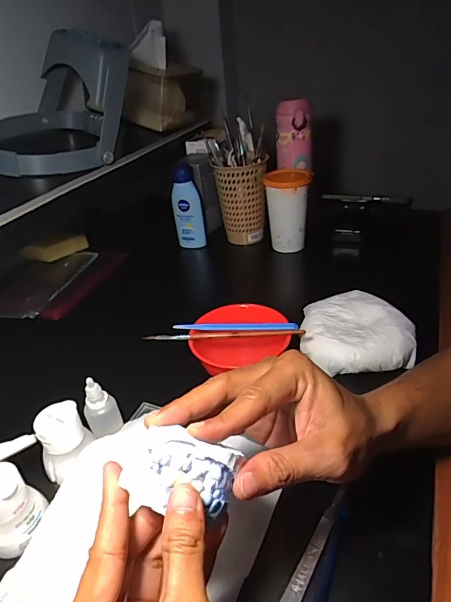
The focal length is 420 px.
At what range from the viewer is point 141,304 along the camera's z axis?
682 mm

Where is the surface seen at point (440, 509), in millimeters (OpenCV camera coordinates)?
(167, 162, 324)

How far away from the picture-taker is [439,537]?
0.307 metres

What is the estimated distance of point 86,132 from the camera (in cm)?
72.1

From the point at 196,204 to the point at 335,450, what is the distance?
0.551m

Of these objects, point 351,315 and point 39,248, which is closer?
point 351,315

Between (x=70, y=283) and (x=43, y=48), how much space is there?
1.164ft

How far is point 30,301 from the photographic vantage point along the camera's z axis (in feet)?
2.114

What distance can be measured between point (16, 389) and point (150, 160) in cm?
43.2

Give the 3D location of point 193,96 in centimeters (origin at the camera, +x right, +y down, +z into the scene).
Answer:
(-7.1, -45.2, 92.1)

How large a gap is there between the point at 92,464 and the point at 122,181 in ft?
1.756

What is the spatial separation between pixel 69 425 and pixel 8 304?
13.82 inches

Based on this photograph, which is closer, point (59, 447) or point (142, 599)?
point (142, 599)

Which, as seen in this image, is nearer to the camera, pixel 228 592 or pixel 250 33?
pixel 228 592

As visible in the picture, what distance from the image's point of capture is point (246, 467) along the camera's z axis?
0.244 metres

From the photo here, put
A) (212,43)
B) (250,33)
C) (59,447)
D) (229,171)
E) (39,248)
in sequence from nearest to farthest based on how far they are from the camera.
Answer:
(59,447) < (229,171) < (39,248) < (250,33) < (212,43)

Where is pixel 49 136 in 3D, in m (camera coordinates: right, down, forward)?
(-0.298, -0.278, 0.705)

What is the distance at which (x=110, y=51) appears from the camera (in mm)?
559

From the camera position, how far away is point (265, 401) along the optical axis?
252 mm

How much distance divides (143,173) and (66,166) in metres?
0.191

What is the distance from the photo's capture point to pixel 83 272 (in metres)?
0.706

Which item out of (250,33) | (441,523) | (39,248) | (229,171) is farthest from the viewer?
(250,33)

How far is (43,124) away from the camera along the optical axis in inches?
27.43
